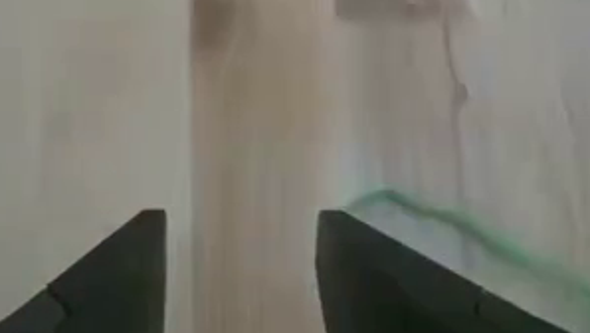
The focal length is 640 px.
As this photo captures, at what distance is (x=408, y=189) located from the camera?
0.623 feet

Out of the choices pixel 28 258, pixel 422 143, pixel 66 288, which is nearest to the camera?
pixel 66 288

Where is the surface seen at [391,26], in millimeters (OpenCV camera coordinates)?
(28, -42, 198)

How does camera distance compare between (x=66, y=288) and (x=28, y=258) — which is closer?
(x=66, y=288)

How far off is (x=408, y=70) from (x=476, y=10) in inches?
1.12

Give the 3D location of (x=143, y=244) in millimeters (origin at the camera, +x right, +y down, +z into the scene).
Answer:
(-22, 11, 89)

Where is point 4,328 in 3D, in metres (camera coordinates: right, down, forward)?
(-0.029, 0.016, 0.062)

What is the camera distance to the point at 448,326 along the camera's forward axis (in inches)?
2.82

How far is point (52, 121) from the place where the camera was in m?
0.179

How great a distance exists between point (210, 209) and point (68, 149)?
45 mm

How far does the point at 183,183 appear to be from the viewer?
0.596ft

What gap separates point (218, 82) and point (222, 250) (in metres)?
0.049

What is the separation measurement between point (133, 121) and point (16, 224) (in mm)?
44

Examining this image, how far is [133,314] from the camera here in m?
0.073

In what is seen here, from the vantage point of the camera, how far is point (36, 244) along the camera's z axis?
6.81 inches

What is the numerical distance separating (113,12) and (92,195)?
0.056m

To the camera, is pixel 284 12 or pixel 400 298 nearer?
pixel 400 298

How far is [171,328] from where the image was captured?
17.5 cm

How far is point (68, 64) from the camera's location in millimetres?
182

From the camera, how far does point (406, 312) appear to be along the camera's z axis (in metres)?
0.078

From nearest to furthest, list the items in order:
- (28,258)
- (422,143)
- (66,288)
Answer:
(66,288) → (28,258) → (422,143)

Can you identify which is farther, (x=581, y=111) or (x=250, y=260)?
(x=581, y=111)

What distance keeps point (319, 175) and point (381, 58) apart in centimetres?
4.0
